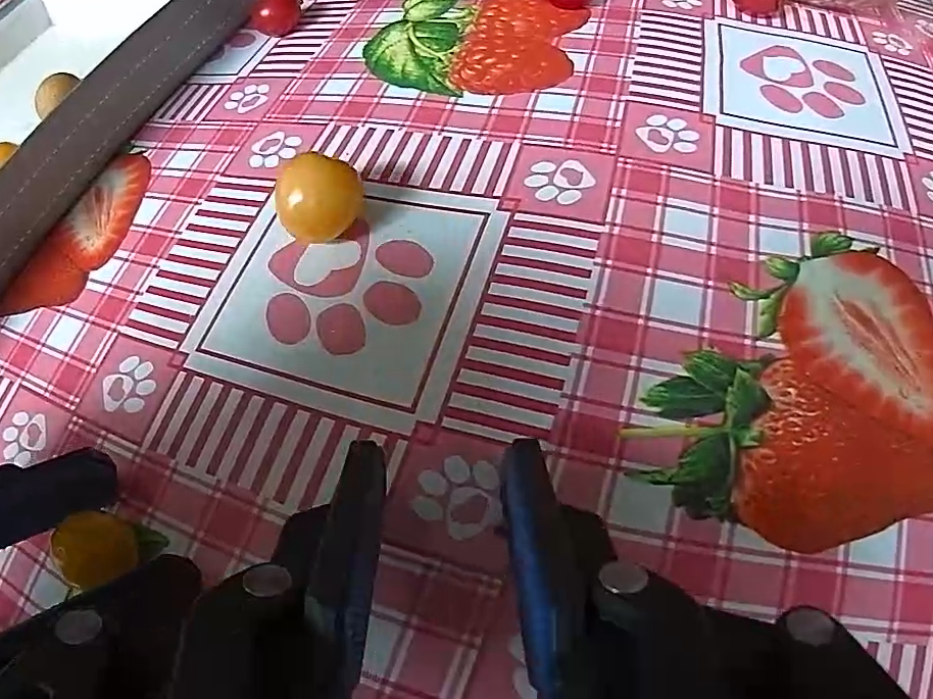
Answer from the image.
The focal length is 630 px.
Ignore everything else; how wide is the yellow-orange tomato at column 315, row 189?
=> From the image, the width of the yellow-orange tomato at column 315, row 189 is estimated at 2.4 cm.
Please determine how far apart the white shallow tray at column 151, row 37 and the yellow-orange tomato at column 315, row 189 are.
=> Straight-line distance, the white shallow tray at column 151, row 37 to the yellow-orange tomato at column 315, row 189: 12.6 cm.
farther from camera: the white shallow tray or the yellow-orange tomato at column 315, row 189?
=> Checking the white shallow tray against the yellow-orange tomato at column 315, row 189, the farther from the camera turns out to be the white shallow tray.
